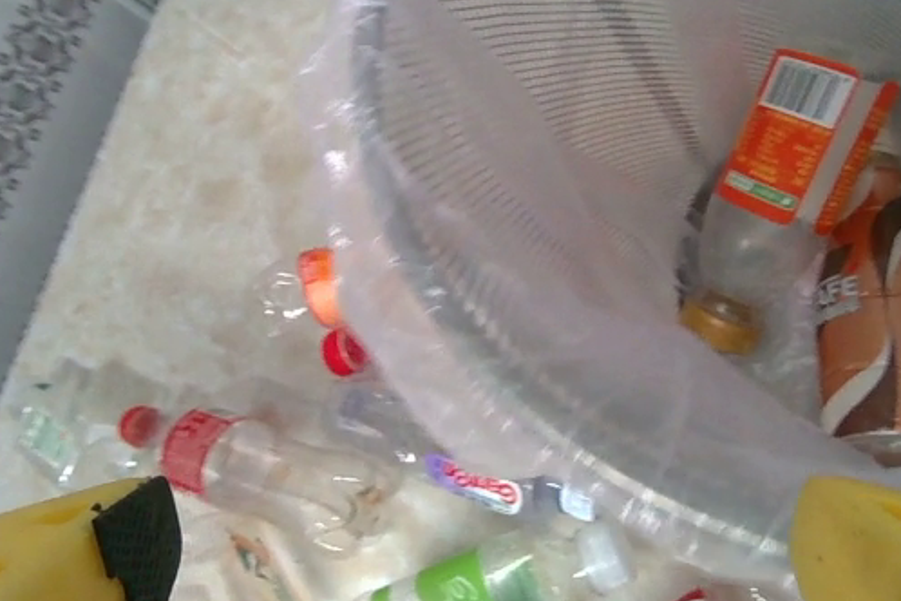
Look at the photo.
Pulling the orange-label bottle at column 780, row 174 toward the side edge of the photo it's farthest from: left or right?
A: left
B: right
A: left
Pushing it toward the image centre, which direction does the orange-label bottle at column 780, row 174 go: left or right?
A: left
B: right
A: left
